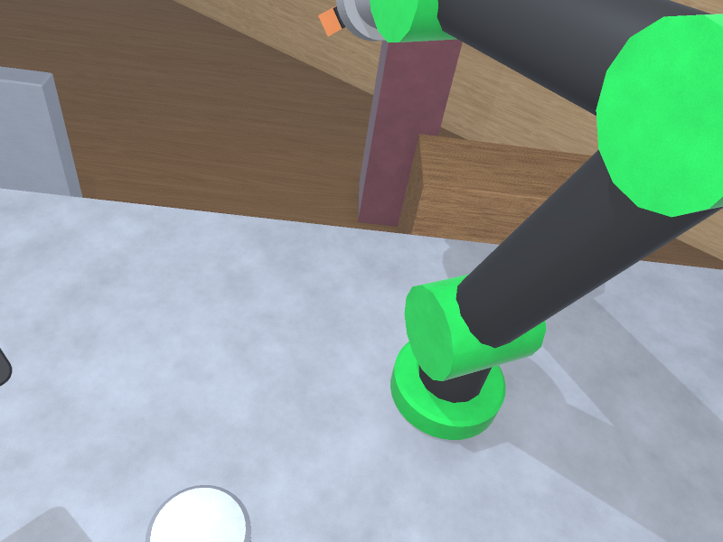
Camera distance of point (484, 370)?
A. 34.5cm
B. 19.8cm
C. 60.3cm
C.
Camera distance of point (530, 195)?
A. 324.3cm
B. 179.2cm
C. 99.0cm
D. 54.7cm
B.
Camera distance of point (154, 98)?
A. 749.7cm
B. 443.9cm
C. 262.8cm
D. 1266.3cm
C.
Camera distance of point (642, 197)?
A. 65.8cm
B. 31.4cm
B.
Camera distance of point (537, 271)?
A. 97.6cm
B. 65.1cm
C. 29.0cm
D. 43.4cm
D.
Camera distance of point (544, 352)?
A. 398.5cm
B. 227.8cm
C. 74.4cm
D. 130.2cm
C.
